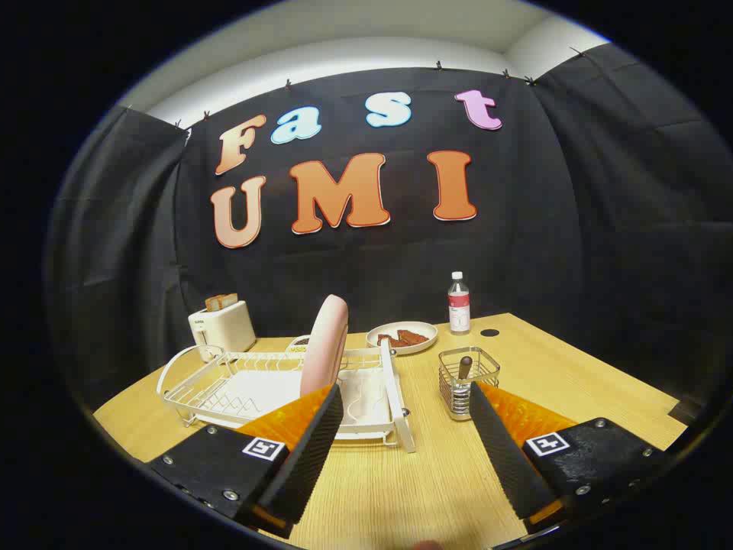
> what depth is the surface at (240, 144) at
Roughly is fine. Tell me briefly.
863 mm, roughly.
> The surface at (443, 314) closer than 600 mm to the lens? True or false?
False
> What distance separates the surface at (314, 108) from the camera? Roughly is fine. Answer in a sentence.
I'd say 813 mm.
> what depth is the surface at (274, 384) at
Roughly is fine. Answer in a sentence.
That's 428 mm.
> The surface at (586, 182) vs the surface at (392, 462): how much deeper into the scene is the first? Roughly is fine. Tell me briefly.
Roughly 353 mm farther from the camera.
> How far into the scene is the surface at (417, 284), counting from the camera? Roughly is fine. Answer in a sentence.
That's 815 mm.
